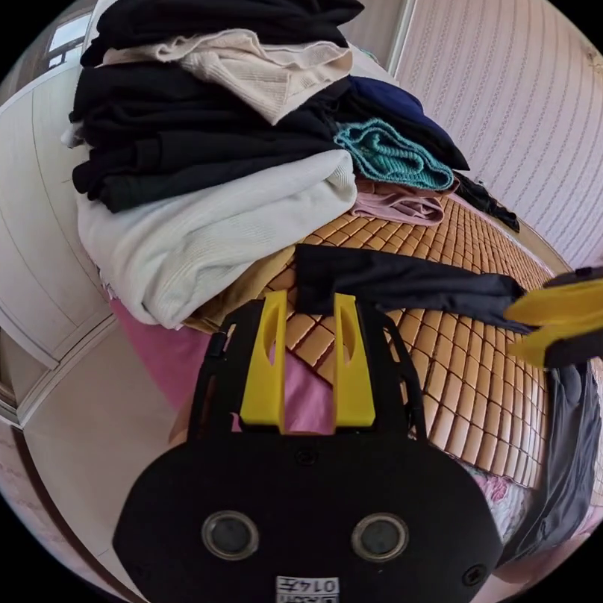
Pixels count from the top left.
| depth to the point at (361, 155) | 0.318 m. |
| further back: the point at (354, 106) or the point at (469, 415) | The point at (354, 106). |
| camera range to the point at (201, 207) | 0.121 m. |
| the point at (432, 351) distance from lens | 0.223 m. |
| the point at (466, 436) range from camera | 0.163 m. |
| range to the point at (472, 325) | 0.257 m. |
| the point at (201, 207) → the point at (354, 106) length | 0.337 m. |
